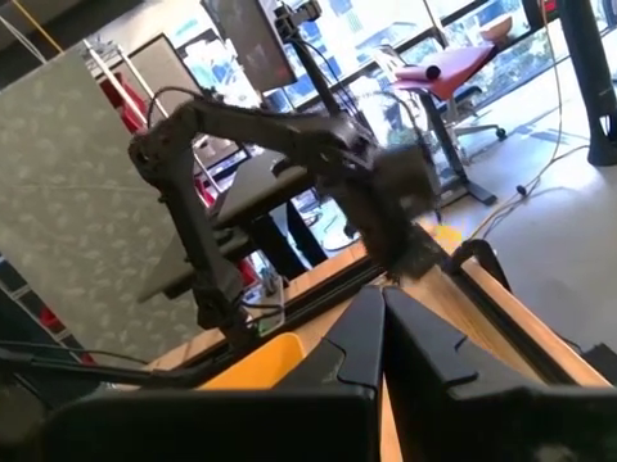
How far is point (57, 354) to point (98, 135) in meters? Use a full sentence. A straight line from point (57, 354) to point (98, 135) would be 1.60 m long.
How far is point (476, 184) to point (324, 257) in meters? Use a full sentence. A straight line from point (476, 184) to point (324, 257) would be 1.31 m long.
How far is point (64, 69) to point (149, 35) in meters? Use a full sentence. A straight line from point (64, 69) to point (149, 35) would be 1.27 m long.
i need the depth for point (609, 112)
Report lengths in meters. Use a full sentence. Relative to the camera, point (609, 112) sits at a depth of 1.96 m.
